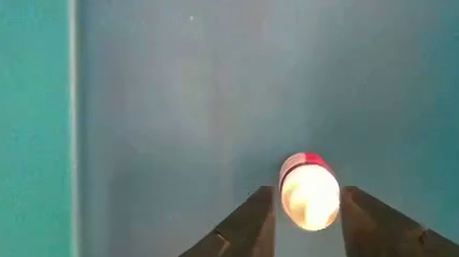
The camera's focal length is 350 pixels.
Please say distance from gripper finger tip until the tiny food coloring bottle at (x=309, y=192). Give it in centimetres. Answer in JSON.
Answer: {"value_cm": 1.5}
